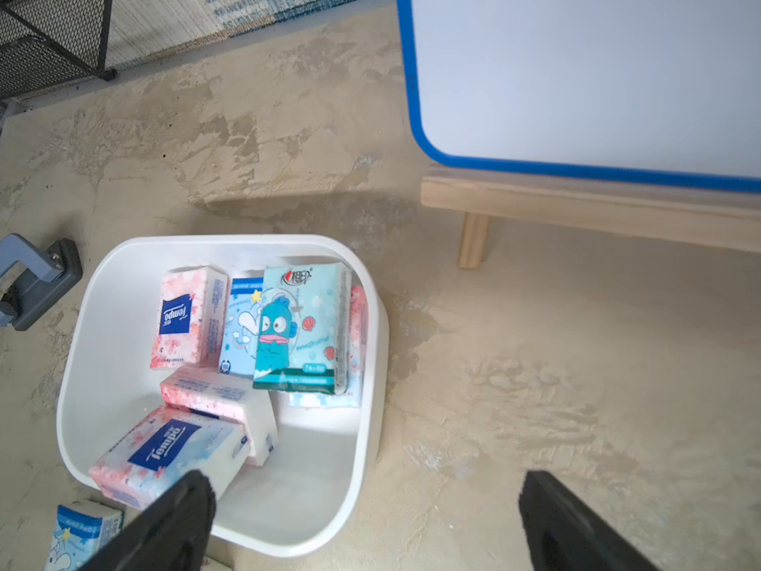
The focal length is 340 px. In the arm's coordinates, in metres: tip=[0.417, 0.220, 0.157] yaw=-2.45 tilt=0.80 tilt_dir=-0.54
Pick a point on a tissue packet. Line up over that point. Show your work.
Tissue packet: at (302, 359)
Where the gripper would land: (438, 443)
Offset right in the image ≈ -0.068 m
Offset up in the image ≈ 0.045 m
Image right, in the arm's axes = (cos(yaw), sin(yaw)) = (cos(-2.45), sin(-2.45)) = (-0.770, -0.638)
Image up, in the arm's axes = (-sin(yaw), cos(yaw)) = (0.638, -0.770)
Move = offset right * image right + offset up * image up = -0.068 * (-0.770, -0.638) + 0.045 * (0.638, -0.770) = (0.081, 0.009) m
Goal = tip + move = (0.417, 0.220) + (0.081, 0.009) = (0.498, 0.229) m
Length of the move = sqrt(0.081^2 + 0.009^2) = 0.081 m
Lined up already (within 0.02 m)? 0.081 >= 0.02, so no
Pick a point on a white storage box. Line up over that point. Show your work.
White storage box: at (285, 505)
Where the gripper would land: (438, 443)
Offset right in the image ≈ -0.090 m
Offset up in the image ≈ -0.035 m
Image right, in the arm's axes = (cos(yaw), sin(yaw)) = (cos(-2.45), sin(-2.45)) = (-0.770, -0.638)
Image up, in the arm's axes = (-sin(yaw), cos(yaw)) = (0.638, -0.770)
Move = offset right * image right + offset up * image up = -0.090 * (-0.770, -0.638) + (-0.035) * (0.638, -0.770) = (0.047, 0.084) m
Goal = tip + move = (0.417, 0.220) + (0.047, 0.084) = (0.464, 0.304) m
Length of the move = sqrt(0.047^2 + 0.084^2) = 0.096 m
Lined up already (within 0.02 m)? 0.096 >= 0.02, so no
